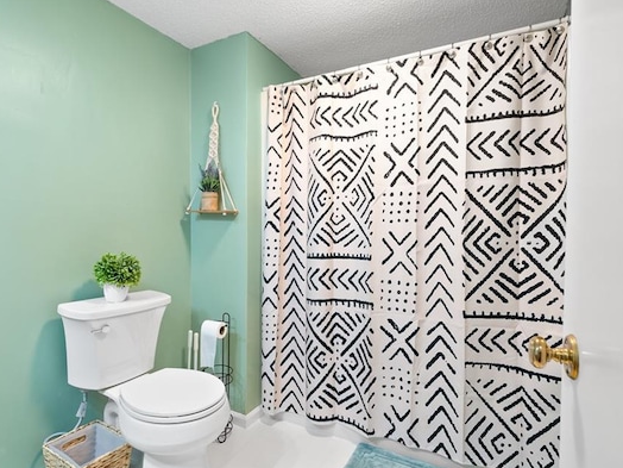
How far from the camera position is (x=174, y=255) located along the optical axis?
2.13m

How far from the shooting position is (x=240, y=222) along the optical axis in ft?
6.75

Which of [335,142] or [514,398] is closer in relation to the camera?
[514,398]

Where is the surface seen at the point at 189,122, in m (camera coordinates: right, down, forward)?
(-0.77, -0.70, 2.21)

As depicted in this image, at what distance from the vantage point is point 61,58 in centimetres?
159

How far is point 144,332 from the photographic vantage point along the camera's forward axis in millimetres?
1693

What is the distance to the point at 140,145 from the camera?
6.34 ft

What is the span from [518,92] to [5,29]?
2.13 meters

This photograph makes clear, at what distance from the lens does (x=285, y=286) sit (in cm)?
210

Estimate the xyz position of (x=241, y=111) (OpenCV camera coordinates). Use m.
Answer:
(-0.40, -0.71, 2.04)

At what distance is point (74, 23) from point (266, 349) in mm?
1930

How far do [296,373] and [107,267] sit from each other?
46.1 inches

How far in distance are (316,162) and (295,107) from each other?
36 cm

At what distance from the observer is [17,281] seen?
4.78 ft

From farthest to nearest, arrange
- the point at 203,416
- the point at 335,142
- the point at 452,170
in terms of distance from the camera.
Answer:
the point at 335,142
the point at 452,170
the point at 203,416

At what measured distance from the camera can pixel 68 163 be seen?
1623 mm

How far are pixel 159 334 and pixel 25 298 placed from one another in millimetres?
729

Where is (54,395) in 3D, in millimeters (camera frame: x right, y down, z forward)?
(-1165, 731, 1598)

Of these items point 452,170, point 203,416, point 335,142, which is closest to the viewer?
point 203,416

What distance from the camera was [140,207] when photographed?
194cm

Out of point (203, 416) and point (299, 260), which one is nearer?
point (203, 416)

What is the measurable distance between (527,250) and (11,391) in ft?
7.28

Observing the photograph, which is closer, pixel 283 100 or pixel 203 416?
pixel 203 416
